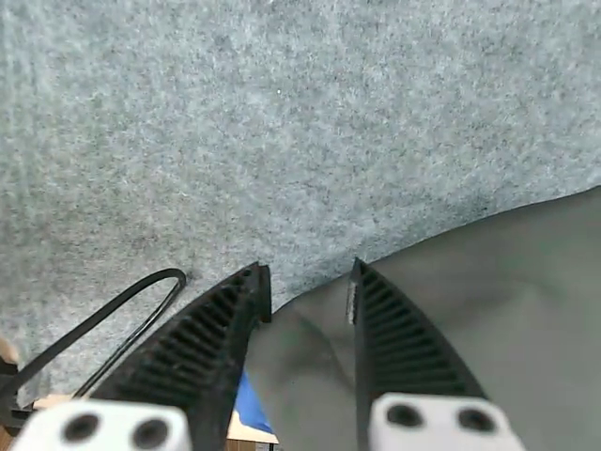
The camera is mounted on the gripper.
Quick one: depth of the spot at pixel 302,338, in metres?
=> It's about 0.180 m away.
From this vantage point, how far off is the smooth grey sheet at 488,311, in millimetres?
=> Depth: 170 mm.
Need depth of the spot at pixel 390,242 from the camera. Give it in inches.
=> Somewhere near 7.7 in.
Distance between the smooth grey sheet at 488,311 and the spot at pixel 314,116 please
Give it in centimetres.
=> That's roughly 10.4 cm.
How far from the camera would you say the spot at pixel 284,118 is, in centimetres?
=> Roughly 16.8 cm from the viewpoint.
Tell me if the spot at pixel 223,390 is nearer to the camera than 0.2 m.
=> yep
